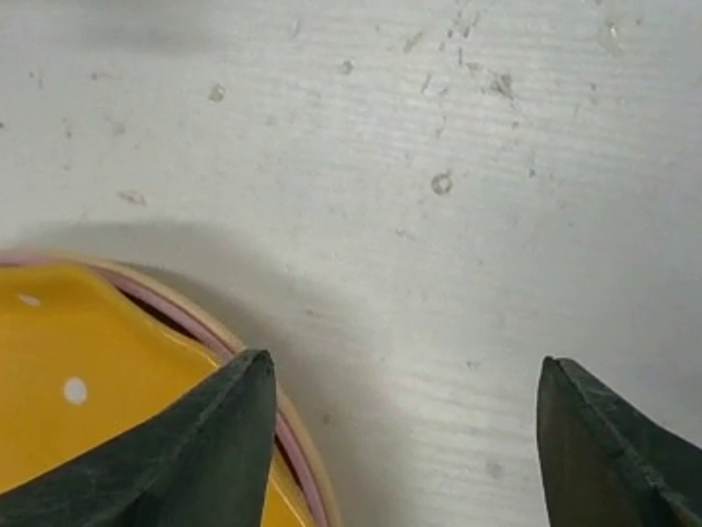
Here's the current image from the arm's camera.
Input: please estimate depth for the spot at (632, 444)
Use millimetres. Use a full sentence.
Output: The distance from the camera to the spot at (632, 444) is 96 mm.
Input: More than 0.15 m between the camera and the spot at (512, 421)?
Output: yes
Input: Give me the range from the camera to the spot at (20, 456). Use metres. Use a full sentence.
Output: From the lens, the spot at (20, 456) is about 0.26 m away.
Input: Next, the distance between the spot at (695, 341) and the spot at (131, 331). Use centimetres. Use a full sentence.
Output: The distance of the spot at (695, 341) from the spot at (131, 331) is about 16 cm.
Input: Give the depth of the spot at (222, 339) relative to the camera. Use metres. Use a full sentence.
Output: The spot at (222, 339) has a depth from the camera of 0.24 m.
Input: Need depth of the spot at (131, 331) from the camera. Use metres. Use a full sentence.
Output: Along the camera's viewing axis, the spot at (131, 331) is 0.24 m out.
